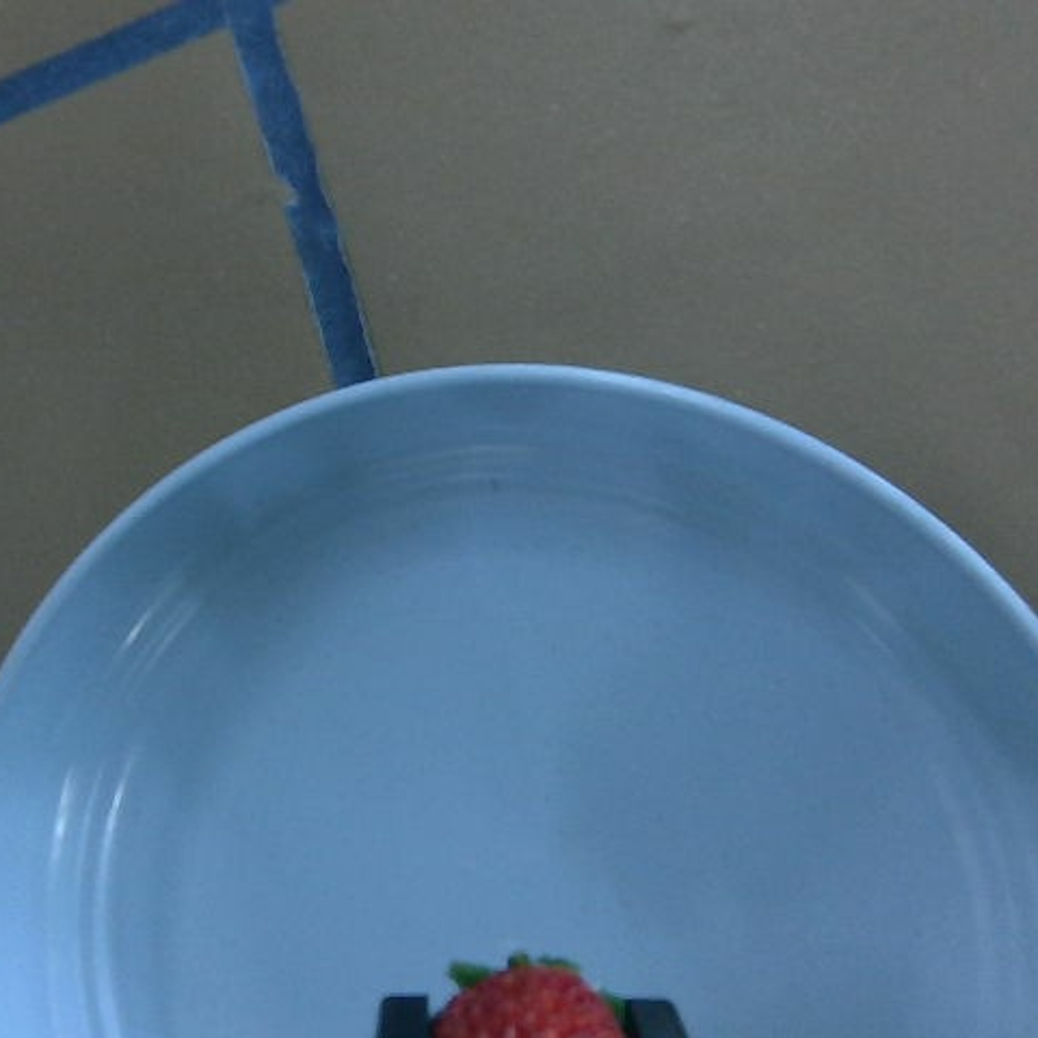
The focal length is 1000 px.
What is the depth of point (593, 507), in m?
0.175
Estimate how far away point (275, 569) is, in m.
0.184
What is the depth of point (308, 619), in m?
0.186
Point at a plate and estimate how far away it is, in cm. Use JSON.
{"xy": [476, 660], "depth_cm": 18.1}
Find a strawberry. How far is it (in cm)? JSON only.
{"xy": [530, 1000], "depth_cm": 13.9}
